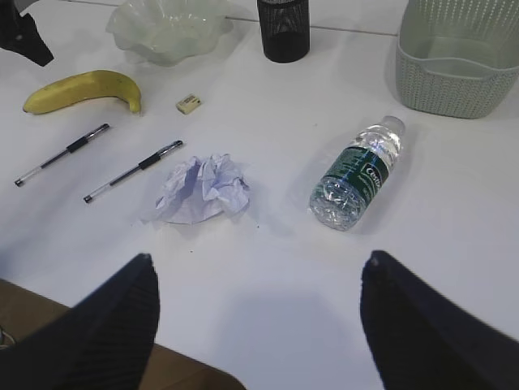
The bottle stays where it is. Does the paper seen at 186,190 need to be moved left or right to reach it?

right

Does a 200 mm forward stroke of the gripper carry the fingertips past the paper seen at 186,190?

no

